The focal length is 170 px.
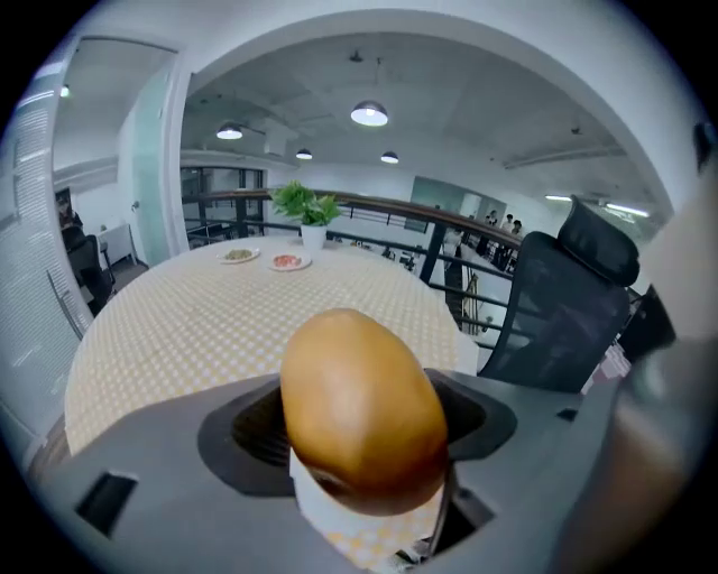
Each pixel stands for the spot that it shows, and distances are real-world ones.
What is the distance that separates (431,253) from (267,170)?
735.0 centimetres

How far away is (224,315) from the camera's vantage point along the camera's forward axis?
29.8cm

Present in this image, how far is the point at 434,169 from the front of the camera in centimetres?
480.1

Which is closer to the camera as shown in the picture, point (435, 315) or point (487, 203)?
point (435, 315)

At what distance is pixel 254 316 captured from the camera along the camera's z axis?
31.3cm

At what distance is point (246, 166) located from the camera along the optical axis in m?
4.186

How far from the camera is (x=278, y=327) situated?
0.988 ft

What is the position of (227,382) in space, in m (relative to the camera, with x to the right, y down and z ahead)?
(-0.189, 0.136, 0.188)

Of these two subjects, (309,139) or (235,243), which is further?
(309,139)

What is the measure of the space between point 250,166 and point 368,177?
4150mm

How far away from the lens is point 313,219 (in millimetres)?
580

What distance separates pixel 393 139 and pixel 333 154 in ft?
7.027

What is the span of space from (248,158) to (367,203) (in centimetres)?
568.7

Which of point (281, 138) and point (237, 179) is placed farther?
point (237, 179)

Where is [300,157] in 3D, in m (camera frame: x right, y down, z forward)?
(-2.001, -4.500, 4.754)

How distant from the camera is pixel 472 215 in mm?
5613

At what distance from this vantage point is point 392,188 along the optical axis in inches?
225.49

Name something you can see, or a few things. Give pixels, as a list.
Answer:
- smooth golden-brown bun [353,381]
